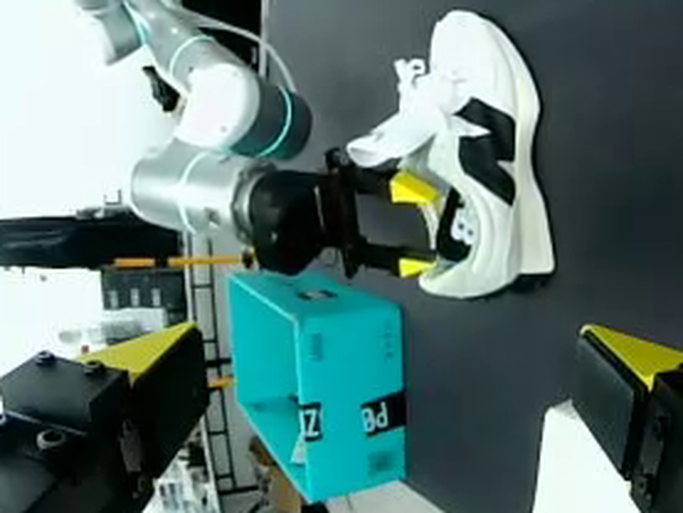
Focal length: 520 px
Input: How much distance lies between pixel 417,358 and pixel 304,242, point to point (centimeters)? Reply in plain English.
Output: It's about 29.9 cm.
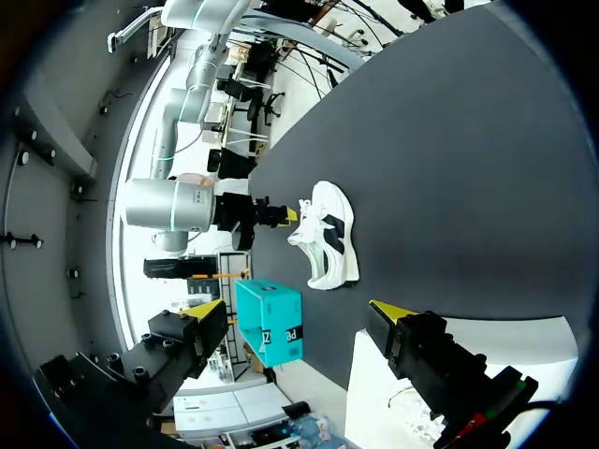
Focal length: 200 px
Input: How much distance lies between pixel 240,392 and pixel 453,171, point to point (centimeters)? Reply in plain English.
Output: It's about 377.1 cm.
